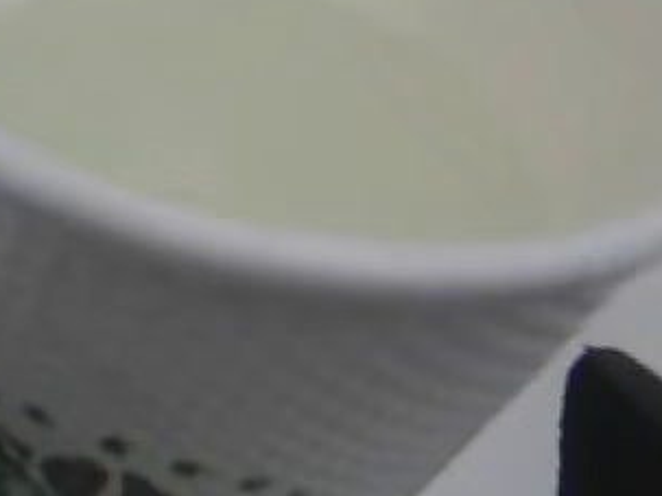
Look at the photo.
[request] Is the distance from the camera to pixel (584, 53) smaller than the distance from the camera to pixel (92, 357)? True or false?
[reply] false
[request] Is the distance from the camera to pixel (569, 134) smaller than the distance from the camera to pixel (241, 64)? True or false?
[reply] true
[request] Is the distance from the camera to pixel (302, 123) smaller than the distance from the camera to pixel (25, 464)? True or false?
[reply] false
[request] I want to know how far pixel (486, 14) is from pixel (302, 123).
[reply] 0.028 meters
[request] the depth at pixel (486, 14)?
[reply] 0.127 meters
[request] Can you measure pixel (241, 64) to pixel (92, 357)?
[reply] 0.073 meters
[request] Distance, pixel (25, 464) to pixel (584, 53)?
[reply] 0.069 meters
